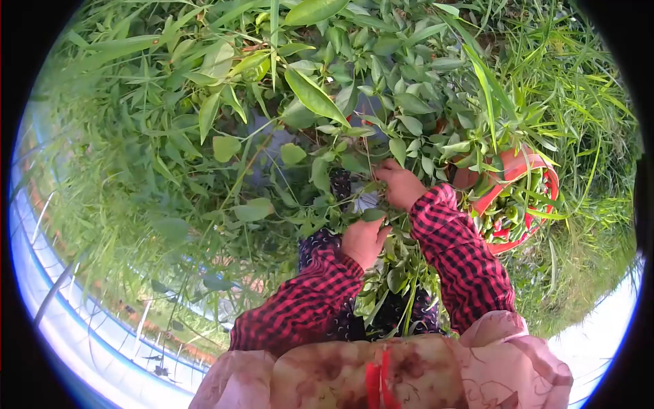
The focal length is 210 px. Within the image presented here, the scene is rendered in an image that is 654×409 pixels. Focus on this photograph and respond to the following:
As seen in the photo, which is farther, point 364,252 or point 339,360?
point 364,252

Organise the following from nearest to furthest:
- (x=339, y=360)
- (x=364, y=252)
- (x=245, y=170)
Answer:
(x=339, y=360) < (x=364, y=252) < (x=245, y=170)

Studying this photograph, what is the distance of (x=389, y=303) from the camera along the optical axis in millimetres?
470

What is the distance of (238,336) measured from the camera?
228 mm

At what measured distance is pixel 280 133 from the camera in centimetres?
67.3

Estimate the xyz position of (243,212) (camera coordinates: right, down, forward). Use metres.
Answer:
(-0.143, 0.009, 0.329)

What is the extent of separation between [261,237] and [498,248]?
2.628 ft

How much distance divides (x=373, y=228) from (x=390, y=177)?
100 mm

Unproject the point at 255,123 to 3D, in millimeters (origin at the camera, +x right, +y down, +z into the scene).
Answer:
(-193, -214, 493)

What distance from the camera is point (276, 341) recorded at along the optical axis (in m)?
0.232

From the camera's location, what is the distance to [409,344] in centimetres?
19.8

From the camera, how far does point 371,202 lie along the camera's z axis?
31.74 inches

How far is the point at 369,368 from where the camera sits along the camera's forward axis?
0.412ft

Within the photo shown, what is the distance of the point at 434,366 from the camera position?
0.488 feet

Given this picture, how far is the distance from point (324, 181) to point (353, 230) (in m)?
0.170

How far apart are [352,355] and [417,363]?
0.074 m

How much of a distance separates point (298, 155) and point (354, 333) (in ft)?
1.239

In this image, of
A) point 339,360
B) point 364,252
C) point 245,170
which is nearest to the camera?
point 339,360

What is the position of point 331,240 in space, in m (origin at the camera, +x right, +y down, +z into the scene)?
(0.003, 0.072, 0.445)

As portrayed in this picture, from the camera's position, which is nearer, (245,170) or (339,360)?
(339,360)

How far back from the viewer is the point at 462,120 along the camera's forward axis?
31.1 cm

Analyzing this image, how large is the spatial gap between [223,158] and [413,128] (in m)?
0.336
